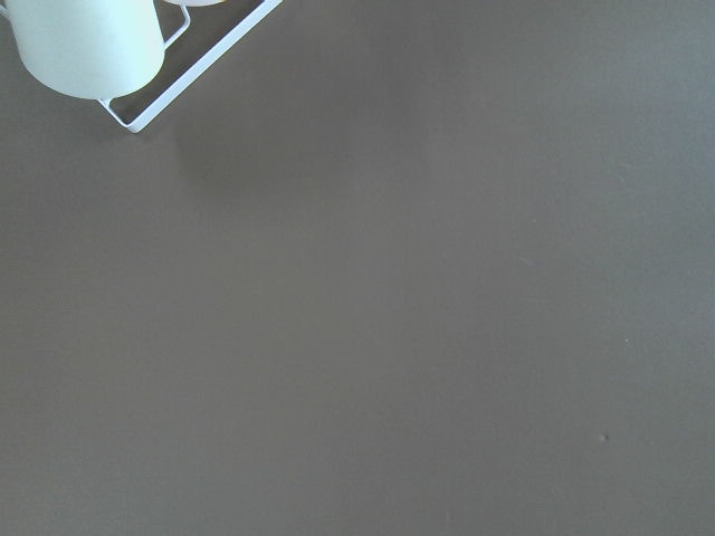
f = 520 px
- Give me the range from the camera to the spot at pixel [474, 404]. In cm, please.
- ~37 cm.
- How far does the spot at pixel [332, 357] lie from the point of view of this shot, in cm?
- ~37 cm.
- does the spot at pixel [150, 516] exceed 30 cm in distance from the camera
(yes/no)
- Yes.
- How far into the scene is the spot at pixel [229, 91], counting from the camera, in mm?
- ~375 mm.
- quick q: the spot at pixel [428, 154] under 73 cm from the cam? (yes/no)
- Yes.
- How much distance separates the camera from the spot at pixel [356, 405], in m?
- ~0.37 m.
